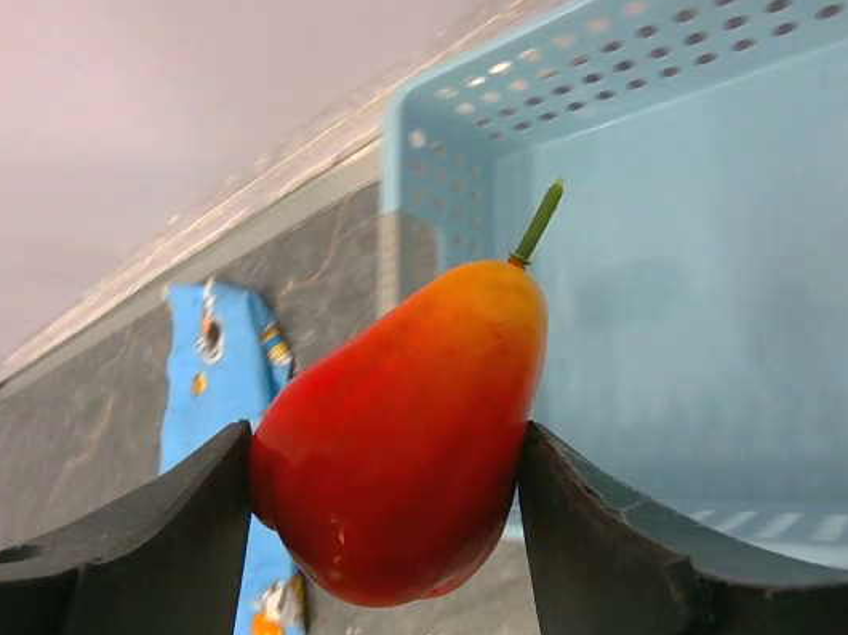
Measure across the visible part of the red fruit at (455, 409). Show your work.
Real size ≈ 4.6 cm
Edges: (385, 315), (514, 487)
Size in the image = √((514 - 385)² + (487 - 315)²) = 215 px
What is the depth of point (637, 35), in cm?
25.3
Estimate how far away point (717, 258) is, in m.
0.27
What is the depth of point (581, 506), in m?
0.10
